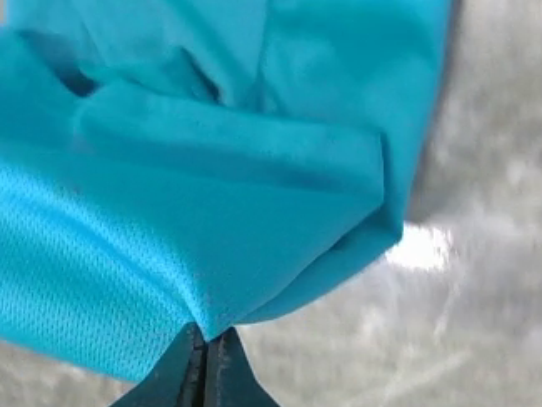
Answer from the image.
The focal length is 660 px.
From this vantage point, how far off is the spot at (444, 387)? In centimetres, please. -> 27.8
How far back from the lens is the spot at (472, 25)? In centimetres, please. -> 25.0
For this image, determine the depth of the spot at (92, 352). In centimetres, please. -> 15.6
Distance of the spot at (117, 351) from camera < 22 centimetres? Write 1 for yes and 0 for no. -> 1
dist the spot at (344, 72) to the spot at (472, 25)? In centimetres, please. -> 4.9
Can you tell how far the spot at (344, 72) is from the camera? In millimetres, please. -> 264
